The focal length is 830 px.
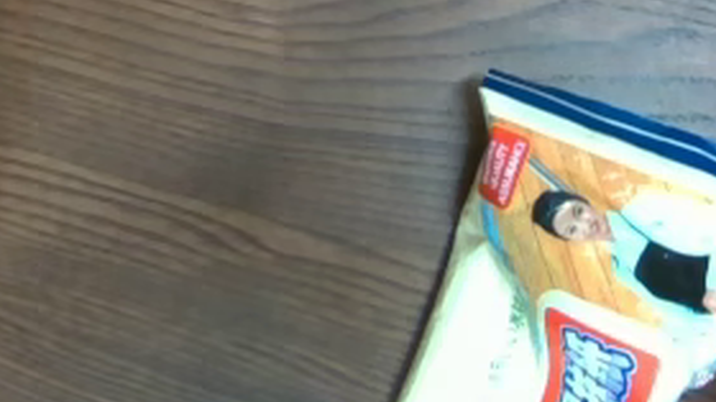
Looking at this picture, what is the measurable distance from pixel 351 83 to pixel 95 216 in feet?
0.424

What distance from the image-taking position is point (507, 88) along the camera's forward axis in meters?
0.329

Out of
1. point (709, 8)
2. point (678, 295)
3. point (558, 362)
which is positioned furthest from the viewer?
point (709, 8)

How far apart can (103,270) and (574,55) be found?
224 millimetres

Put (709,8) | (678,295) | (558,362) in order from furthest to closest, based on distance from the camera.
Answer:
(709,8), (558,362), (678,295)

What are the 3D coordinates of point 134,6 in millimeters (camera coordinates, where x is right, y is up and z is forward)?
(-101, 88, 364)

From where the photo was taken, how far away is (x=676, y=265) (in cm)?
29.5

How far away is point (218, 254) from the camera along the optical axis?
0.364 meters

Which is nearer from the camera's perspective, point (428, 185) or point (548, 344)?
point (548, 344)

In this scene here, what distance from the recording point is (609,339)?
307 millimetres

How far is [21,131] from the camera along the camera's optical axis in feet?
1.209

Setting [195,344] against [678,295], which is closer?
[678,295]

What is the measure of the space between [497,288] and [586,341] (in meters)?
0.045

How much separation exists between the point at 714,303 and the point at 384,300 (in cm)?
12.9

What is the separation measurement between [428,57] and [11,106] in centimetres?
19.0

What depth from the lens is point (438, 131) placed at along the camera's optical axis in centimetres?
35.6

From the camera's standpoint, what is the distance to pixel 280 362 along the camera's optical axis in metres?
0.364

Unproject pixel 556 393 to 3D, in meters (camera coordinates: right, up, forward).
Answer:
(0.074, -0.073, 0.327)

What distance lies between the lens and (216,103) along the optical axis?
0.362 metres

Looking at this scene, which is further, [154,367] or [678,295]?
[154,367]

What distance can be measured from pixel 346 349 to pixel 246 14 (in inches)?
5.98

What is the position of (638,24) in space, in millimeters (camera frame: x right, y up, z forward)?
(115, 73, 350)

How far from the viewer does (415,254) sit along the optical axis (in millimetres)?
358
